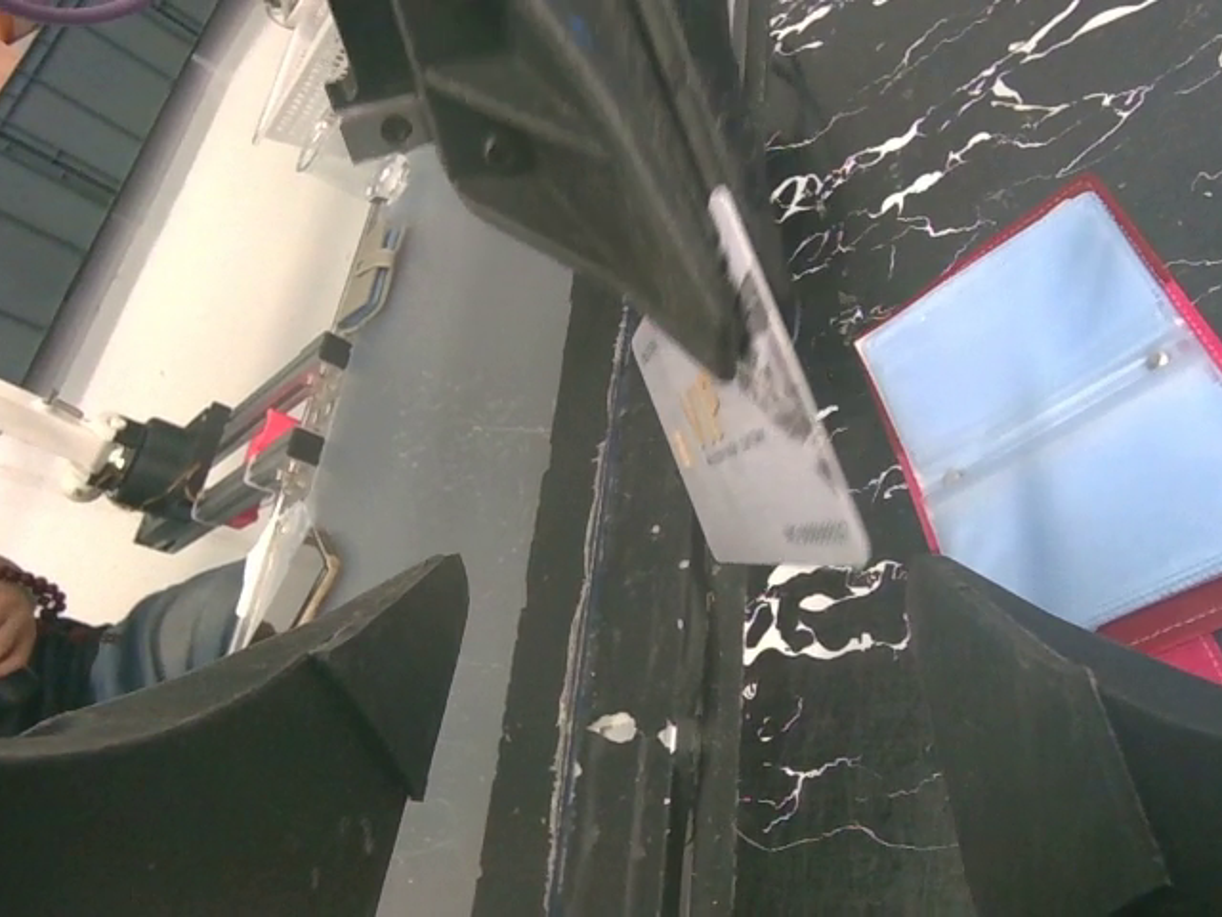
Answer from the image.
[request] Which side of centre would the card holder at pixel column 1108, row 488 appear on in a copy of this photo wrongly mirrored left-to-right once, left or right?
[reply] left
[request] If the card holder at pixel column 1108, row 488 swapped spots with whatever lies at the centre of the frame, would the card holder at pixel column 1108, row 488 head right or left?
[reply] left
